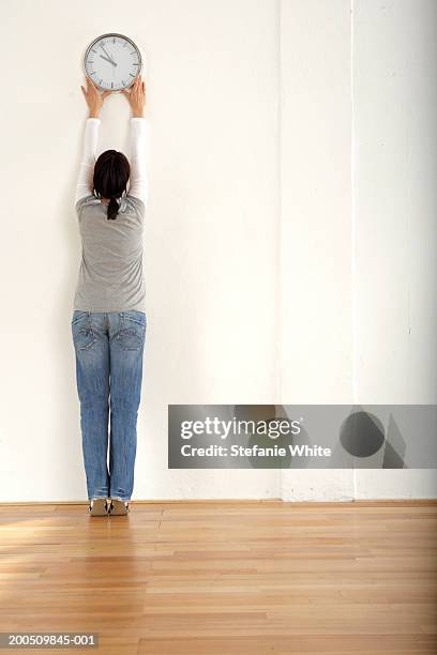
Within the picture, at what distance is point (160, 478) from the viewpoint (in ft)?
13.3

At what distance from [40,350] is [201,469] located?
980mm

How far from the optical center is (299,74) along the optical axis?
13.3 feet

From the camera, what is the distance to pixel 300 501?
13.2 ft

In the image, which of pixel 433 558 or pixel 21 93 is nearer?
pixel 433 558

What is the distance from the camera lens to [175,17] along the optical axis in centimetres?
405

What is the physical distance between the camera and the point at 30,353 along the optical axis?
4.04 meters

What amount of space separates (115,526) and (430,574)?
4.58 ft

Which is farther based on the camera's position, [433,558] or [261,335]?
[261,335]

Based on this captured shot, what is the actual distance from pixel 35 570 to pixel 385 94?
2.78 m

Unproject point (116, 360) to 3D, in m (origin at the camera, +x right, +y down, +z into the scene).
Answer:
(-0.47, 0.15, 3.79)

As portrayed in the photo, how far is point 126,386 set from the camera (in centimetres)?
381

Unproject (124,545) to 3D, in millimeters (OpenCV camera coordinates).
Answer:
(-363, 844, 3213)

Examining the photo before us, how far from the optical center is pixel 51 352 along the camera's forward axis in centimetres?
405

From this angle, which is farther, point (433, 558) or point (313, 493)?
point (313, 493)

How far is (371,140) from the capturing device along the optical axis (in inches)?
162

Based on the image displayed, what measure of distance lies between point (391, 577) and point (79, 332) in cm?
179

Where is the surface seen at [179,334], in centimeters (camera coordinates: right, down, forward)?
(-19, 3, 408)

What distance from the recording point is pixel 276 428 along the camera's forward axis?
13.4ft

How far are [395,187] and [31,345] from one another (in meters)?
1.96

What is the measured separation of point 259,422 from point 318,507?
19.6 inches
